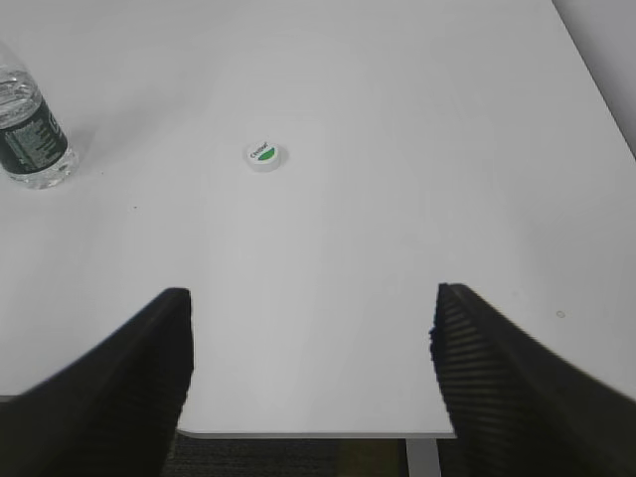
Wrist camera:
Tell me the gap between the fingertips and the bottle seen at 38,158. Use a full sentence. The gap from the gripper tips to the bottle seen at 38,158 is around 38.7cm.
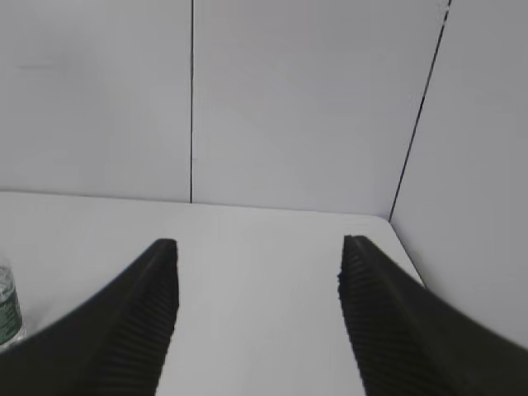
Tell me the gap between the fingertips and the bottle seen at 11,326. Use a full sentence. The gap from the gripper tips to the bottle seen at 11,326 is around 42.5cm.
